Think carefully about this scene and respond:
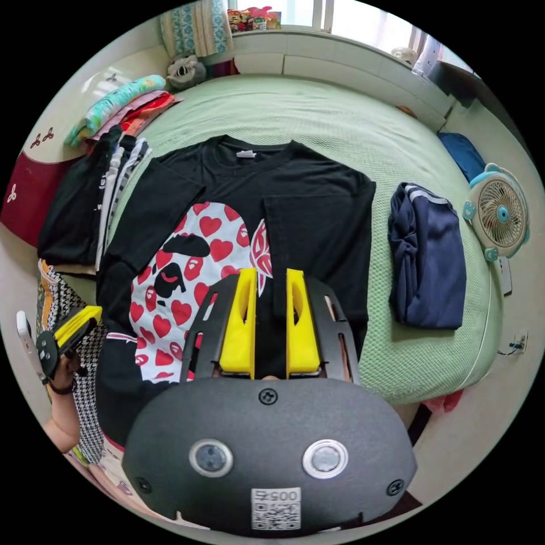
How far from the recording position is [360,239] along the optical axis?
0.24 metres

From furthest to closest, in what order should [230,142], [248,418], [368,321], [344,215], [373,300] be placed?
[230,142] → [344,215] → [373,300] → [368,321] → [248,418]

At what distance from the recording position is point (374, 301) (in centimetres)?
22.7

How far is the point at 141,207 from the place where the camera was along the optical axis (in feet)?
0.88

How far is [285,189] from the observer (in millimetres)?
275

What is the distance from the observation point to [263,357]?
0.21 metres

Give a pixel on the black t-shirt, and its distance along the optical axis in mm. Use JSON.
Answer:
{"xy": [295, 187], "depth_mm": 276}

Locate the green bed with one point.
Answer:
(340, 120)

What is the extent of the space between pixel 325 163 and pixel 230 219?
239 millimetres

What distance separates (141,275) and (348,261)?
14.78 inches

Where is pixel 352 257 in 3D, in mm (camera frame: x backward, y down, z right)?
(-235, -30, 125)

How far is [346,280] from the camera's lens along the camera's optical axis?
0.23 metres

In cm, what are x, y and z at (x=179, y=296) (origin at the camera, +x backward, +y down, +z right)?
(-23.3, 3.2, -15.6)

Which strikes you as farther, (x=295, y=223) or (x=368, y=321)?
(x=295, y=223)

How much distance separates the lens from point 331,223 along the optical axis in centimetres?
25.6

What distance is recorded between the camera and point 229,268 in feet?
0.81

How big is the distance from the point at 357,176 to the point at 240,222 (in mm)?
258

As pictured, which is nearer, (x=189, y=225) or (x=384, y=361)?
(x=384, y=361)

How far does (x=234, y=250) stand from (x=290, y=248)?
0.300 feet
